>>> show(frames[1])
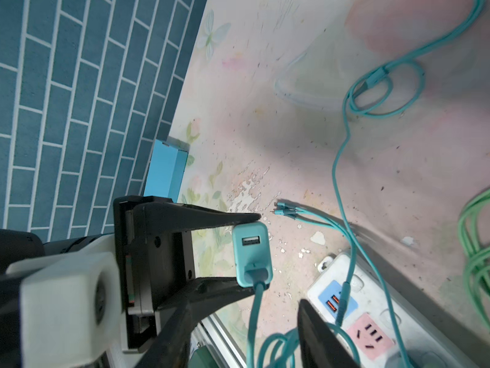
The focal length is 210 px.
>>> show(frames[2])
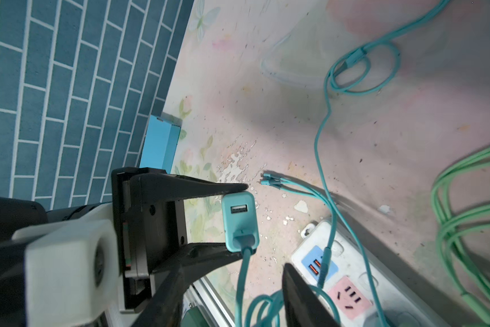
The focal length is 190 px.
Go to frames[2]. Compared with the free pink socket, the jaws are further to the left in the image.
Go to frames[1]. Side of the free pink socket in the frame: right.
